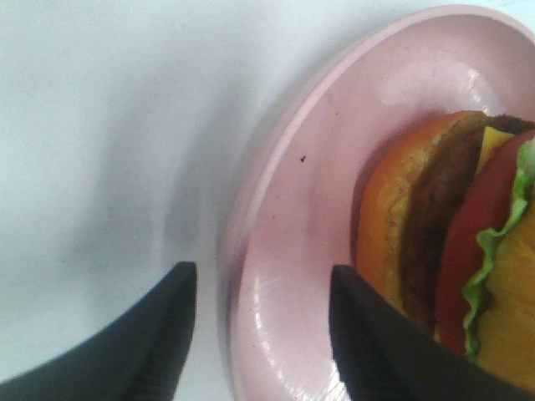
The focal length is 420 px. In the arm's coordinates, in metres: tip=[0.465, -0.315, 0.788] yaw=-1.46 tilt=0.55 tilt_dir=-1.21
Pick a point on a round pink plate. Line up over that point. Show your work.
Round pink plate: at (292, 251)
Where the gripper would land: (235, 266)
Offset right in the image ≈ 0.024 m
Offset up in the image ≈ -0.001 m
Image right, in the arm's axes = (cos(yaw), sin(yaw)) = (cos(-1.46), sin(-1.46)) = (0.111, -0.994)
Image up, in the arm's axes = (-sin(yaw), cos(yaw)) = (0.994, 0.111)
Move = offset right × image right + offset up × image up = 0.024 × (0.111, -0.994) + (-0.001) × (0.994, 0.111) = (0.002, -0.024) m
Target = tip + move = (0.465, -0.315) + (0.002, -0.024) = (0.467, -0.339) m
Length of the move = √(0.002² + (-0.024)²) = 0.024 m
Lined up before moving (within 0.02 m)? 0.024 ≥ 0.02, so no
